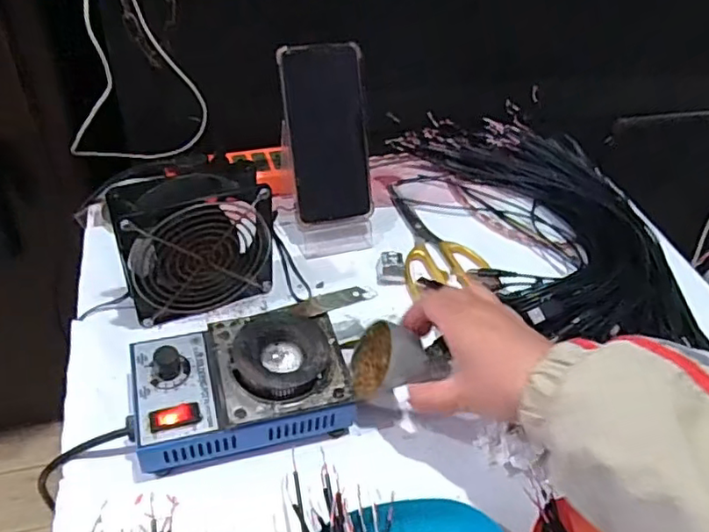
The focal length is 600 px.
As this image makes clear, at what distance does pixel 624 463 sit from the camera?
29.3cm

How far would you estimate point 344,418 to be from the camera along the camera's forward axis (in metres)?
0.434

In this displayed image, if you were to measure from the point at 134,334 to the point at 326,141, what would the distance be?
0.248 metres

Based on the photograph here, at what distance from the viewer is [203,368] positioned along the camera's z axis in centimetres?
43.1

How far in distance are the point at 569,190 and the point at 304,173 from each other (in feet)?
0.953

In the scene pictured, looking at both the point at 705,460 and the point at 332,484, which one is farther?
the point at 332,484

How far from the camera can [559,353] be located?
1.160 feet

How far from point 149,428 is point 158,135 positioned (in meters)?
0.332

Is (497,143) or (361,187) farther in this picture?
(497,143)

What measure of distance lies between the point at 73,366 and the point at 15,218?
26.4cm

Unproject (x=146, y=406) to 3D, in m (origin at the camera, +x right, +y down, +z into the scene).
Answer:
(-0.141, 0.095, 0.408)

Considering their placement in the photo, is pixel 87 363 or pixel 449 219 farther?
pixel 449 219

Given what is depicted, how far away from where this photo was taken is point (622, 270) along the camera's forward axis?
538 mm

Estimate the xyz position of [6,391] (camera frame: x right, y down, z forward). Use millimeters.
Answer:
(-508, 184, 872)

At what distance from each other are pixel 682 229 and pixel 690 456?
0.705m

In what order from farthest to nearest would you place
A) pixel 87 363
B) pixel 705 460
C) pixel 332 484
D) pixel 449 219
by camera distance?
1. pixel 449 219
2. pixel 87 363
3. pixel 332 484
4. pixel 705 460

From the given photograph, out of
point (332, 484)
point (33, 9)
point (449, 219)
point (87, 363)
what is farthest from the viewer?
point (449, 219)

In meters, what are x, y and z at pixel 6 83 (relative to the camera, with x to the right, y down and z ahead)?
(-0.330, -0.173, 0.567)

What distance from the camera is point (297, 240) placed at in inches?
23.50

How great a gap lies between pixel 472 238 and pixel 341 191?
0.490 ft

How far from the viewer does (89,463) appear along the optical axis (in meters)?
0.412

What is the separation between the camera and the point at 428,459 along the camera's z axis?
1.461ft

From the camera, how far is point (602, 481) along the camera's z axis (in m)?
0.306
